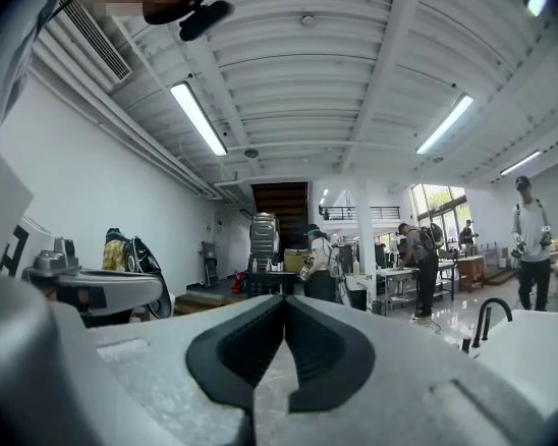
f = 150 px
The camera sees pixel <232, 90> at a depth of 1.42 m.
Pixel <211, 202> has a depth from the camera of 4.16 m.
The distance of pixel <297, 117> from pixel <321, 143> is about 0.48 m.
The straight-line distance between pixel <232, 90> and pixel <327, 133> is 1.45 m.
The distance between the lens and pixel <297, 117> is 1.82 m.
Pixel <265, 112> has a depth from the camera of 1.75 m.
With pixel <327, 133> set to zero depth, pixel <367, 199> sits at 0.61 m.
